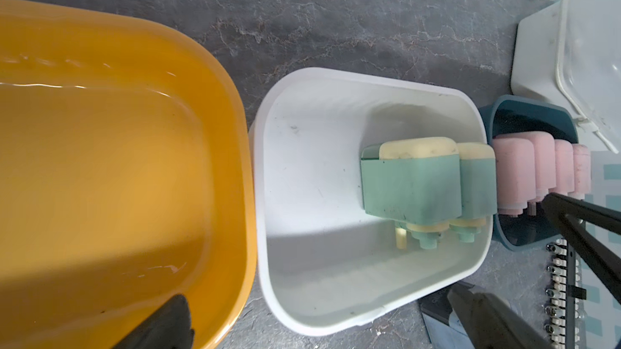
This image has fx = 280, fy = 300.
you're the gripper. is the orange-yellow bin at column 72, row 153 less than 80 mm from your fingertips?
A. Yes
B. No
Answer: B. No
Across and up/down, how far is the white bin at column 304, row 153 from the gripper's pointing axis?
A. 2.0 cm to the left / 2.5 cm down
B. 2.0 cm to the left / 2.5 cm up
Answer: A. 2.0 cm to the left / 2.5 cm down
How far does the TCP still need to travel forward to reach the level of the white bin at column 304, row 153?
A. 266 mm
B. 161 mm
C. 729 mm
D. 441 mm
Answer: B. 161 mm
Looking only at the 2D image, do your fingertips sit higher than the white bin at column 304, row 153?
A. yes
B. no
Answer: B. no
